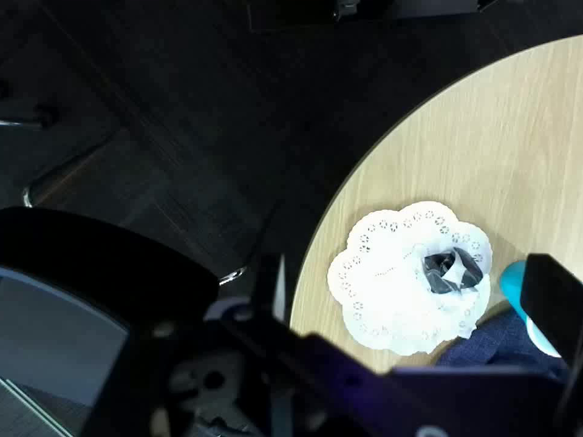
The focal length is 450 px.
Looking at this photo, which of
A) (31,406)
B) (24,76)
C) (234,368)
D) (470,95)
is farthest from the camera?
(31,406)

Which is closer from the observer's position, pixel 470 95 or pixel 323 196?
pixel 470 95

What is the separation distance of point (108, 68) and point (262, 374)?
4.584 ft

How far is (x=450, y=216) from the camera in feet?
1.970

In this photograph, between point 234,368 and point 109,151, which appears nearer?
point 234,368

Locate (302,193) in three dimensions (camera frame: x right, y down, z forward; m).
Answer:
(0.035, -0.079, 1.393)

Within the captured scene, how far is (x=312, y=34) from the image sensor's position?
1290 millimetres

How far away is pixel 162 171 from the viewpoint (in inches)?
54.33

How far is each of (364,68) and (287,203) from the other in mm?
469

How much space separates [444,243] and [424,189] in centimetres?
8.2

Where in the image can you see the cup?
(513, 285)

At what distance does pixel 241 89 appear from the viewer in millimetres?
1323

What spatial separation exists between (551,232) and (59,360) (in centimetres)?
87.5

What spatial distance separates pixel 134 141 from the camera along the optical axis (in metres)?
1.361

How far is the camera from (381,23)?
1288 millimetres

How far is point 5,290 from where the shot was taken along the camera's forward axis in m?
0.835

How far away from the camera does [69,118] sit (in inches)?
53.03

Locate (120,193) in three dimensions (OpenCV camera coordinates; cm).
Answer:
(-52.0, -7.7, 140.0)
